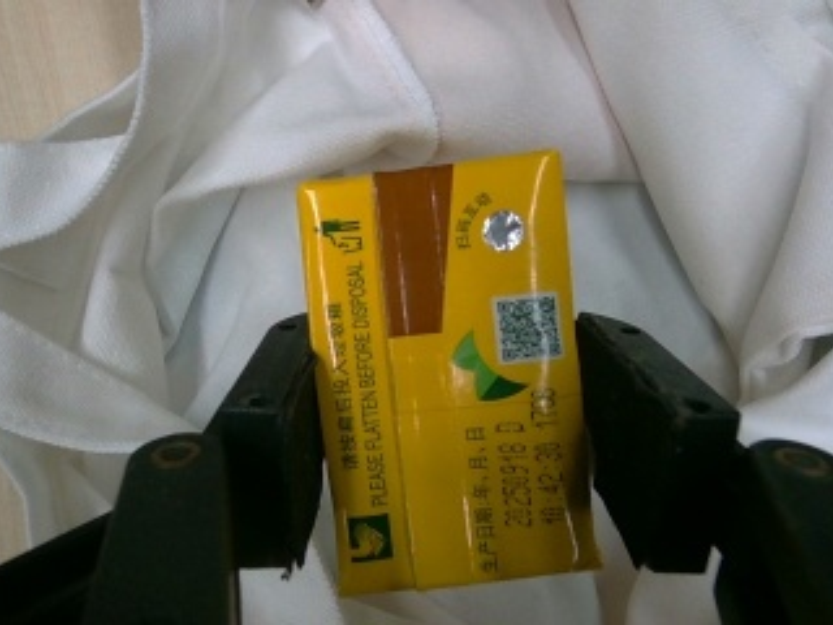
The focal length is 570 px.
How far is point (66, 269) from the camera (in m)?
0.15
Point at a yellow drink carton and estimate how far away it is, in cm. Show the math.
Position in the image: (436, 261)
Edge pixels: (427, 168), (467, 583)
Apparent size = √((467 - 427)² + (583 - 168)²) = 417 px
Real size ≈ 5.5 cm
Distance = focal length × real size / apparent size = 570 × 5.5 / 417 = 7.5 cm
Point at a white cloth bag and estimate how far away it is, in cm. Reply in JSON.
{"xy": [688, 157], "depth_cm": 17.0}
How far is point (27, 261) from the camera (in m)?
0.14
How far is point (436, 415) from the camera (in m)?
0.07
